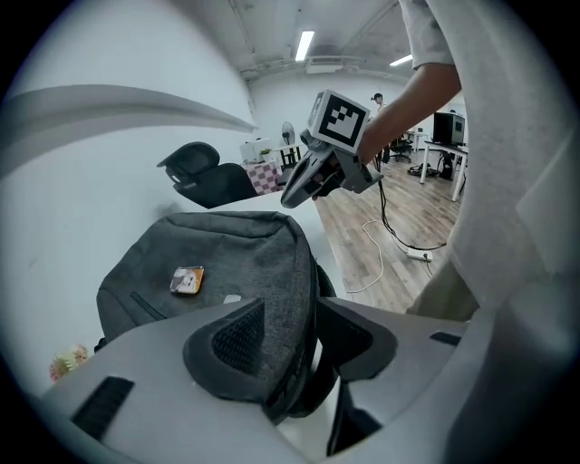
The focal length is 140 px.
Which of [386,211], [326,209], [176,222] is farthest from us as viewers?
[326,209]

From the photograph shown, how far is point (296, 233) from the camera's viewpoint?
175 millimetres

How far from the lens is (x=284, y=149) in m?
3.04

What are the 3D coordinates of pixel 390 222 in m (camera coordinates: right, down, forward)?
(1.068, -0.101, 1.283)

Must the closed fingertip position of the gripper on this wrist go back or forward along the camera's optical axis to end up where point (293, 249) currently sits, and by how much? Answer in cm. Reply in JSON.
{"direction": "forward", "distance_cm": 6.3}

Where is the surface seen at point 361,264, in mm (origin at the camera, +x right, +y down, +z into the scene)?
(554, 255, 995)

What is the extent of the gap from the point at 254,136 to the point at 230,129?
5.781ft

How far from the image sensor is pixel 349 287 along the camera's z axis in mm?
874

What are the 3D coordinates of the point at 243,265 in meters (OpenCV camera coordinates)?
(-0.068, 0.049, 0.188)

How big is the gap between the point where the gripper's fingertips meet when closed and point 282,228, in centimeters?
10.7

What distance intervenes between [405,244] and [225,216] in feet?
4.53

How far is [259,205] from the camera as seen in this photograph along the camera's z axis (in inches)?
17.05

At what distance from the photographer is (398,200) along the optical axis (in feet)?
5.17

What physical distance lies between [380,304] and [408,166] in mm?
3762

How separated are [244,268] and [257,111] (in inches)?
195.06

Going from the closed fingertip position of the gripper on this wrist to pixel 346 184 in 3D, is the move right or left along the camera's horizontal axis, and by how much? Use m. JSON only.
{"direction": "right", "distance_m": 0.085}

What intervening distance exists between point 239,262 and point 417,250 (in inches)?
52.43

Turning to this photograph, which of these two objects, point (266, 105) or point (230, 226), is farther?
point (266, 105)

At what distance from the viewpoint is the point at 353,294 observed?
823 millimetres

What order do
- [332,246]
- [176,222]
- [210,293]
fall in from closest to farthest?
1. [210,293]
2. [176,222]
3. [332,246]

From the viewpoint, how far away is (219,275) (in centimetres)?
18.1

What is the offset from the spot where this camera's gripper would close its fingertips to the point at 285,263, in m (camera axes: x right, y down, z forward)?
(-0.014, -0.014, 0.058)

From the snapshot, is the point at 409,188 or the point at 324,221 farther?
the point at 409,188

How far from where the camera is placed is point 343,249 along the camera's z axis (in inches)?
45.90

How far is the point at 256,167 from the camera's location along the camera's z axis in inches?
58.42

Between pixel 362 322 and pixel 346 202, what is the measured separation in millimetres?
1965

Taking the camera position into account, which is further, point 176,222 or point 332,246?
point 332,246
